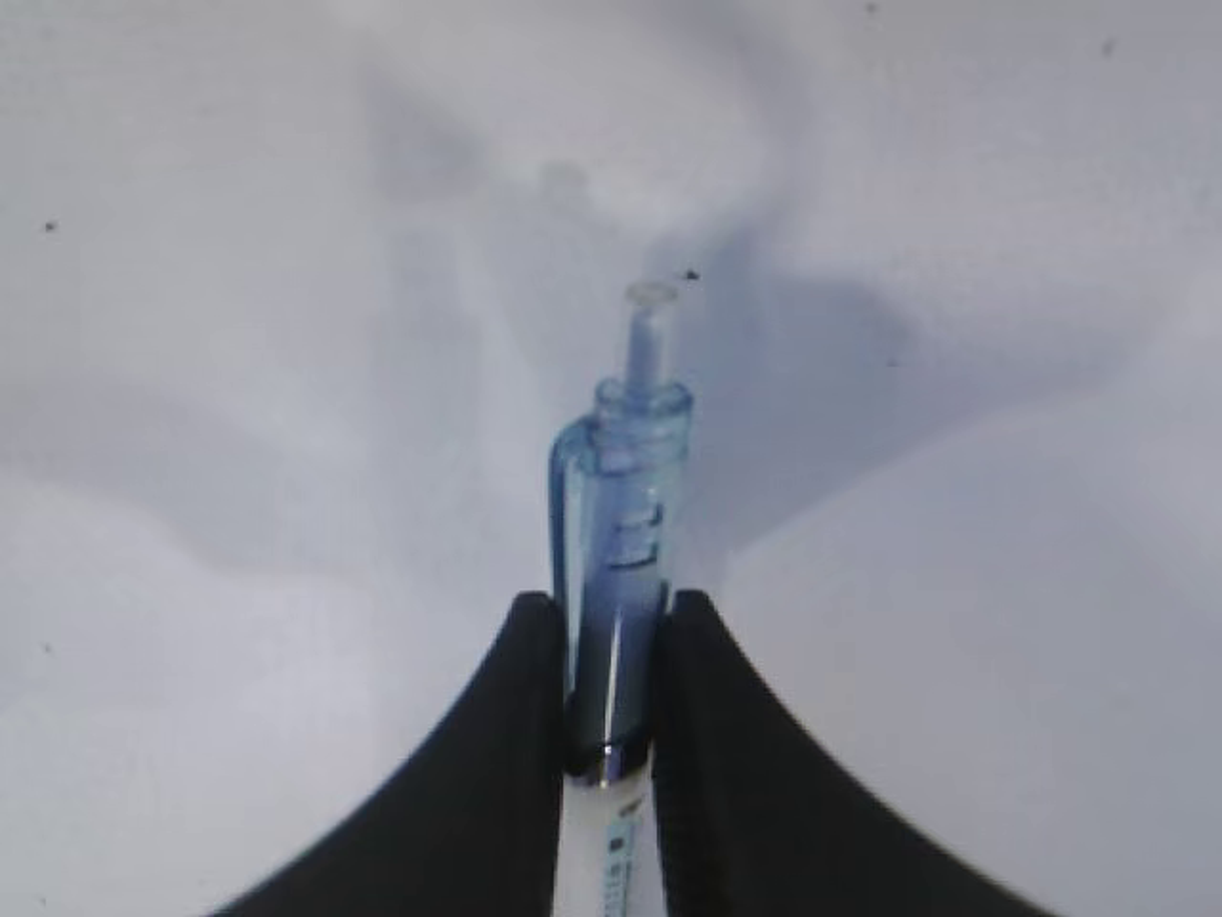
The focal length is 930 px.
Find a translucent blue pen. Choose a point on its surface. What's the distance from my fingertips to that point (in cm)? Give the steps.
Where the fingertips would meet: pixel (605, 618), depth ~ 12.1 cm
Translucent blue pen: pixel (617, 459), depth ~ 10.3 cm
Ahead = object depth - fingertip depth = 10.3 - 12.1 = -1.8 cm
Right of the fingertips ~ 0.2 cm
Down from the fingertips ~ -2.1 cm
Distance = sqrt(ahead**2 + right**2 + down**2) = sqrt((-1.8)**2 + 0.2**2 + (-2.1)**2) = 2.8 cm
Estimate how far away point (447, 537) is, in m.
0.141
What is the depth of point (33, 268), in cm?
12.6
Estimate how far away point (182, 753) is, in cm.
15.8
